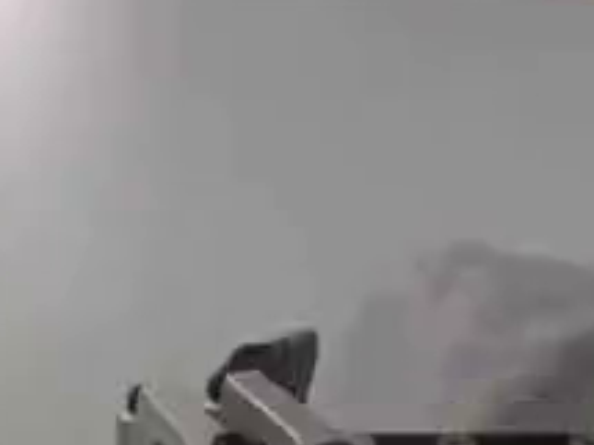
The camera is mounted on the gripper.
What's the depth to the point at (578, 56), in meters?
0.475m
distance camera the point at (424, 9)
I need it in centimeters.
50.7cm
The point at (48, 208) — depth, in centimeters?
34.3cm
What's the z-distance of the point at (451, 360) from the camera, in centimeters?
29.1cm
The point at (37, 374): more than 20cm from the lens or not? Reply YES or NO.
YES
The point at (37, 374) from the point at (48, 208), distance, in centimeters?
8.0cm
